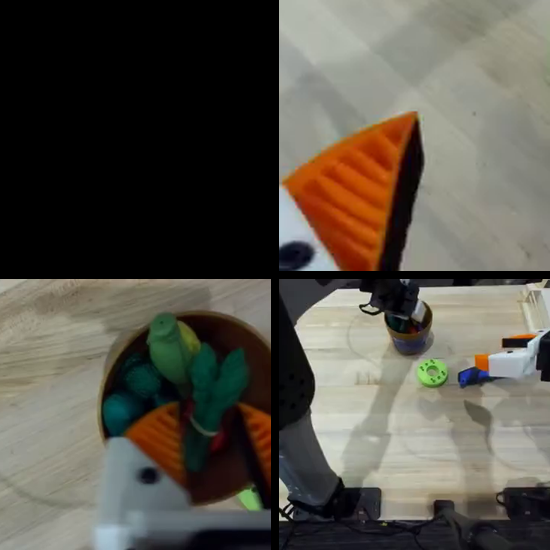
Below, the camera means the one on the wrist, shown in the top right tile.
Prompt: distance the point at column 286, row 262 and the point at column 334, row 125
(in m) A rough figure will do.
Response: 0.39

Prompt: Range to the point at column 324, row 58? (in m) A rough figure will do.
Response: 0.54

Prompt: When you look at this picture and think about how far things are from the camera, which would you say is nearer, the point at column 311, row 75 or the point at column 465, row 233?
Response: point at column 465, row 233

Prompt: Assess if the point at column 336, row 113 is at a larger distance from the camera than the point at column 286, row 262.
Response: yes

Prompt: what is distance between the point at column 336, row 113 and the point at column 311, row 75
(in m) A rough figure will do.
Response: 0.05

